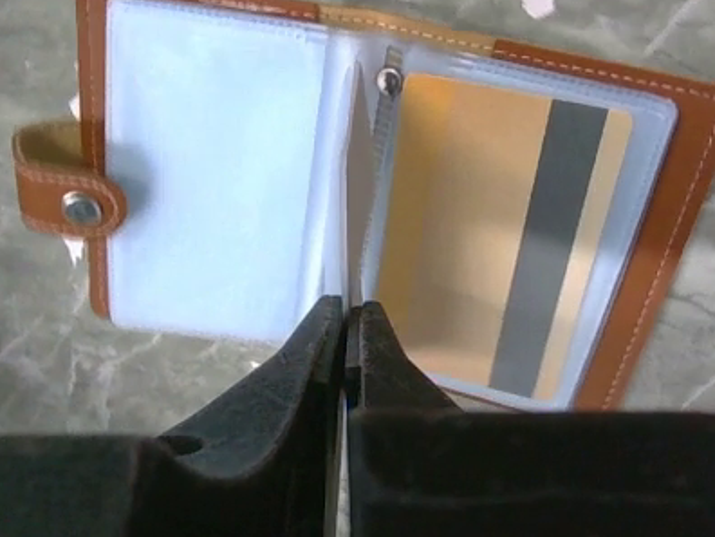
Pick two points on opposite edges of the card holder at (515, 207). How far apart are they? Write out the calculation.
Physical size ≈ 18.7 cm
Edge pixels: (36, 126), (678, 257)
Size in pixels = √((678 - 36)² + (257 - 126)²) = 655 px
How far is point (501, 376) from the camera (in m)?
0.204
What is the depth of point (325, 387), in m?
0.096
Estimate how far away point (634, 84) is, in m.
0.164
